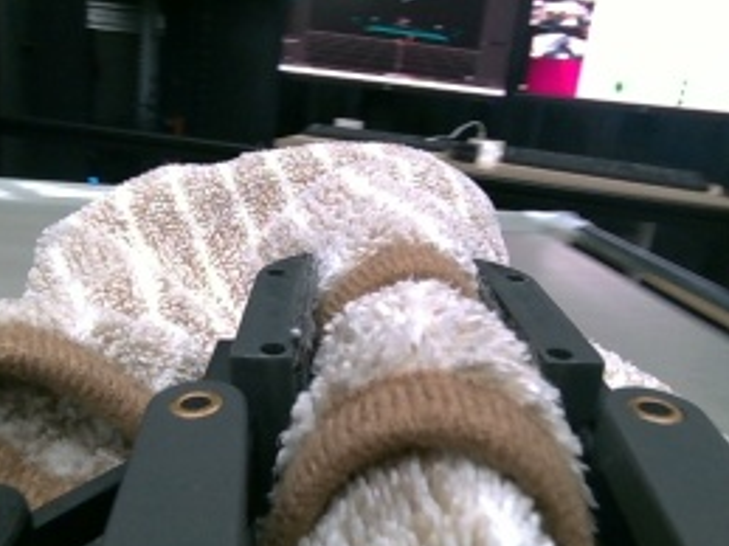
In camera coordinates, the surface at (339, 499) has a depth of 6.5 cm.
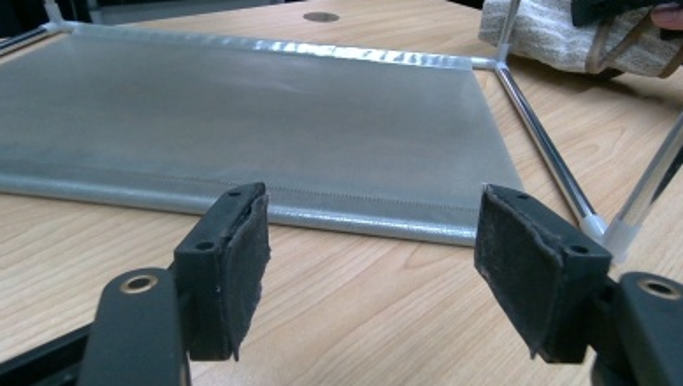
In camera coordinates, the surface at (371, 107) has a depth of 31.1 cm.
